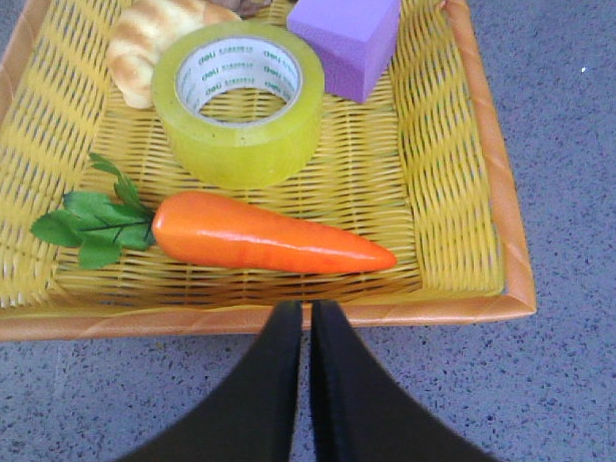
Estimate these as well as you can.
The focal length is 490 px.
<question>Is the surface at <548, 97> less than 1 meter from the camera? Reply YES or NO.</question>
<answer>YES</answer>
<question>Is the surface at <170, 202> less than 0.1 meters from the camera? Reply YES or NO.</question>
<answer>NO</answer>
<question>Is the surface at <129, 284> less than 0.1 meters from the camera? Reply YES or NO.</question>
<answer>NO</answer>
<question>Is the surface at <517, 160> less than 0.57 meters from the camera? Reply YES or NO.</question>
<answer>YES</answer>
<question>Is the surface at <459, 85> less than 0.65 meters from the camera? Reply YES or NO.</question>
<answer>YES</answer>
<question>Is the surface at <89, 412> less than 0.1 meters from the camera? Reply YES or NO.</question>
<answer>NO</answer>
